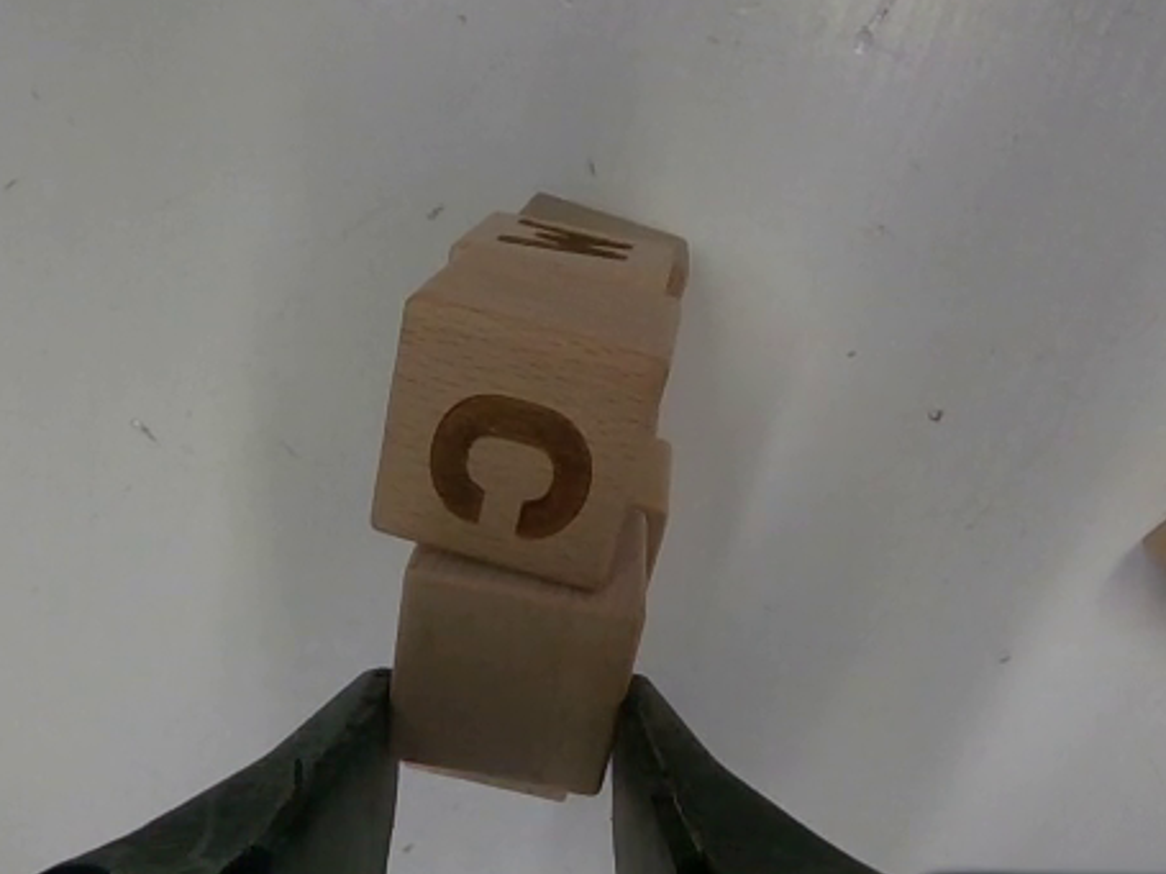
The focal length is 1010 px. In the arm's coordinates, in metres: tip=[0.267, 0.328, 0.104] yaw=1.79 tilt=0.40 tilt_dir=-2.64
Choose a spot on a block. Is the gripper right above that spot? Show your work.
Block: at (511, 662)
Going straight down, the gripper lands at: (505, 693)
Gap right in the picture ≈ 0.005 m
Gap up in the picture ≈ 0.016 m
Picture right, in the arm's axes = (cos(yaw), sin(yaw)) = (cos(1.79), sin(1.79)) = (-0.217, 0.976)
Picture up, in the arm's axes = (-sin(yaw), cos(yaw)) = (-0.976, -0.217)
Move = gap right * picture right + gap up * picture up = 0.005 * (-0.217, 0.976) + 0.016 * (-0.976, -0.217) = (-0.017, 0.001) m
Goal = tip + move = (0.267, 0.328) + (-0.017, 0.001) = (0.250, 0.329) m
Distance to move = sqrt((-0.017)^2 + 0.001^2) = 0.017 m
Lined up (within 0.02 m)? 0.017 < 0.02, so yes
